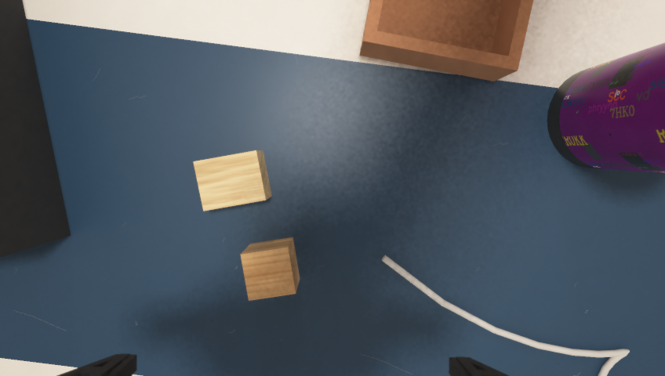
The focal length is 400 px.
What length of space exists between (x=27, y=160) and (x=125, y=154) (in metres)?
0.05

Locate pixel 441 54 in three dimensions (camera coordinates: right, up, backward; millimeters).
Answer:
(64, 78, -233)

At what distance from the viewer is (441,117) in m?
0.27

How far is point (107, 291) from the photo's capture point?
282mm

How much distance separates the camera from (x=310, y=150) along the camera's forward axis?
0.27 metres

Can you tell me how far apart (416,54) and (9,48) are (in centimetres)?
25.0

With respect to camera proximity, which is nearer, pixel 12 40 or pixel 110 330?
pixel 12 40

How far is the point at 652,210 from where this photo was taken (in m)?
0.28

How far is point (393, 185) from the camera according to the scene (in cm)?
27.5

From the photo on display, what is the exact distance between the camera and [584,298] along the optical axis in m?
0.28

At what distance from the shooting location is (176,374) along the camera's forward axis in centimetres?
28.7

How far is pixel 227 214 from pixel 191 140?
5.6 centimetres

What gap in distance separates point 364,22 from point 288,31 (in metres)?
0.05

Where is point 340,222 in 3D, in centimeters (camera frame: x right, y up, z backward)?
(0.6, -2.4, -27.7)

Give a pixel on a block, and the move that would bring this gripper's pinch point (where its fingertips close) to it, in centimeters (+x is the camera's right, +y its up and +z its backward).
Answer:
[270,269], offset (-2.5, 1.0, -11.1)

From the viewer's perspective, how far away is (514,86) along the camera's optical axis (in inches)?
10.57

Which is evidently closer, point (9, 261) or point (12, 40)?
point (12, 40)
